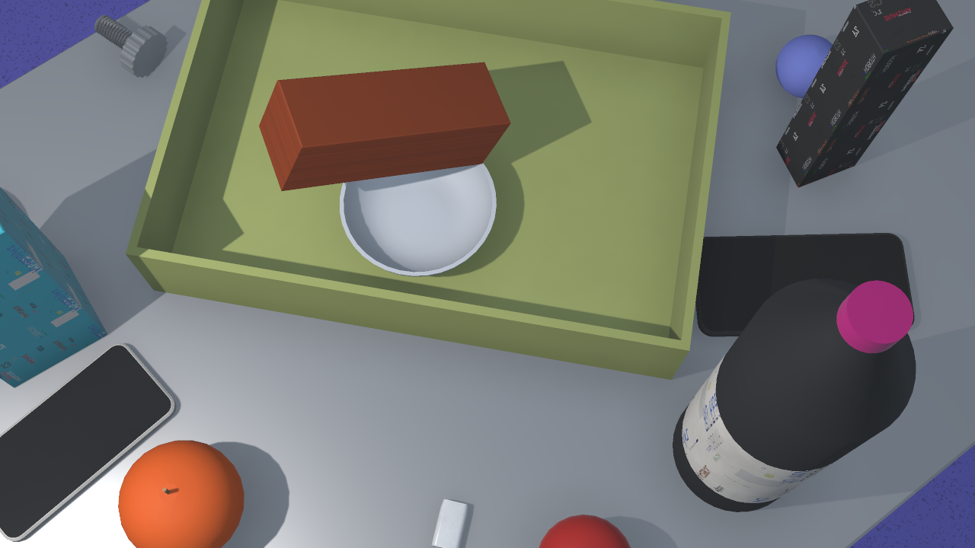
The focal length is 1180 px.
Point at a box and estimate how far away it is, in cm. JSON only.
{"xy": [861, 84], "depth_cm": 74.7}
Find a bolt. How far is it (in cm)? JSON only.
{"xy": [134, 46], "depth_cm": 88.7}
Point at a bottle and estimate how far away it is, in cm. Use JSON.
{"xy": [797, 391], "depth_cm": 58.0}
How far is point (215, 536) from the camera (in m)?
0.750
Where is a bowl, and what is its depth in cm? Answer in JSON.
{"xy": [420, 218], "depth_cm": 87.5}
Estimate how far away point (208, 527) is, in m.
0.743
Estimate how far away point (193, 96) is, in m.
0.855
